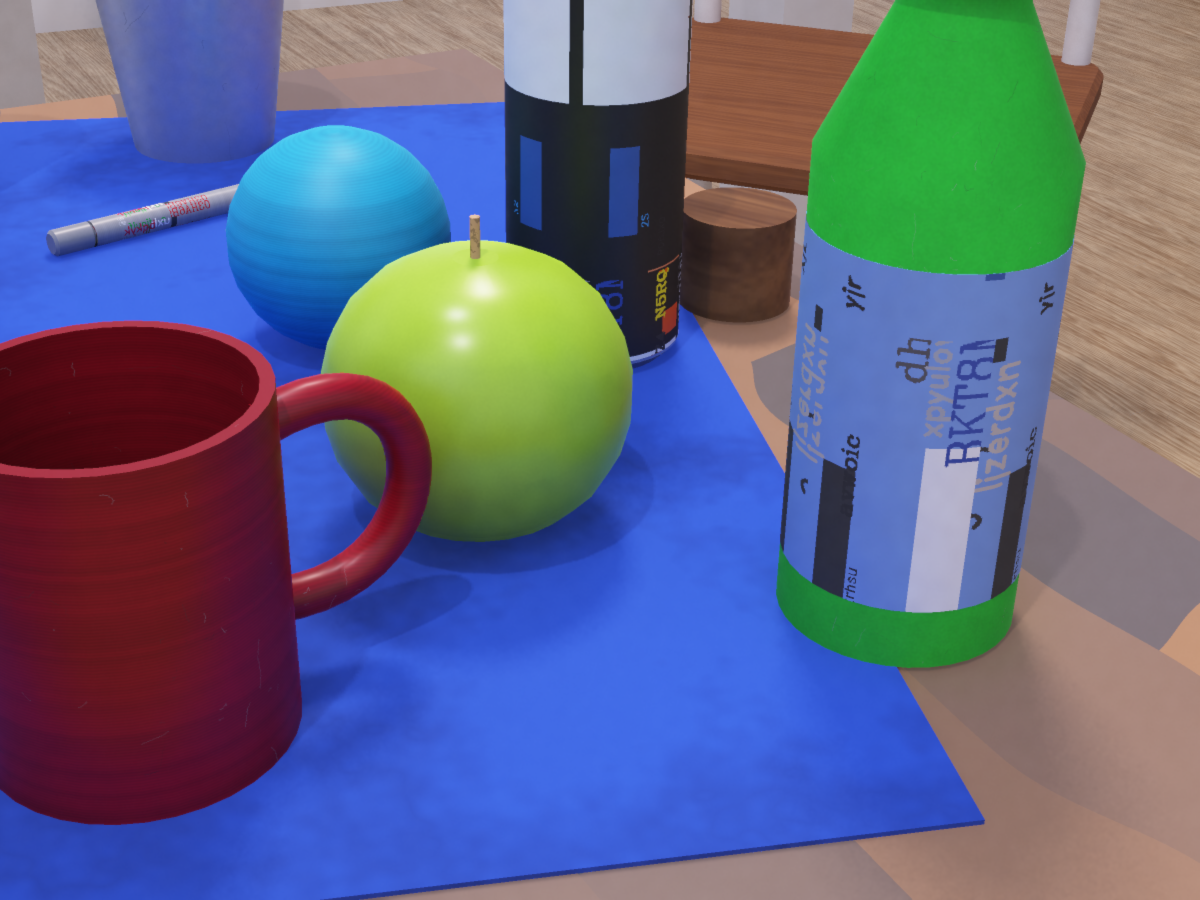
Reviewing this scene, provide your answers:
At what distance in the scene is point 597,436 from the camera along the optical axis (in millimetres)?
399

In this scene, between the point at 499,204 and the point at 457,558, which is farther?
the point at 499,204

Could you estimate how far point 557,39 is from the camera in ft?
1.507

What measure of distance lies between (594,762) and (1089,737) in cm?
10.6

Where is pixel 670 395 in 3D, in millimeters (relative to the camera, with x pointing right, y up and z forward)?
(21, 16, 498)

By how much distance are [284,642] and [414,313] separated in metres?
0.086

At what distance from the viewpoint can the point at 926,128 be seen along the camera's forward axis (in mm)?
329

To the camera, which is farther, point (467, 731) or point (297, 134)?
point (297, 134)

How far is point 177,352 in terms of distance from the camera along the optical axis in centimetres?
35.1

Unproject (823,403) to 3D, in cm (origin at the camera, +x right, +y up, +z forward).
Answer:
(4.8, 1.0, 36.4)

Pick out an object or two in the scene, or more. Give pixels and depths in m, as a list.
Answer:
- cylinder (737, 254): 0.532 m

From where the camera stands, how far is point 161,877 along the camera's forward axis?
0.319m

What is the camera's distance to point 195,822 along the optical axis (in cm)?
33.3

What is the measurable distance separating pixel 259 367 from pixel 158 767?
3.13 inches

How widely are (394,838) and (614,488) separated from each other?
0.470 feet

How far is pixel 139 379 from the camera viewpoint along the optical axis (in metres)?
0.355

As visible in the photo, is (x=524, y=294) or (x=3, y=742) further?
(x=524, y=294)

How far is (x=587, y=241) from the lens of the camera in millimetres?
485
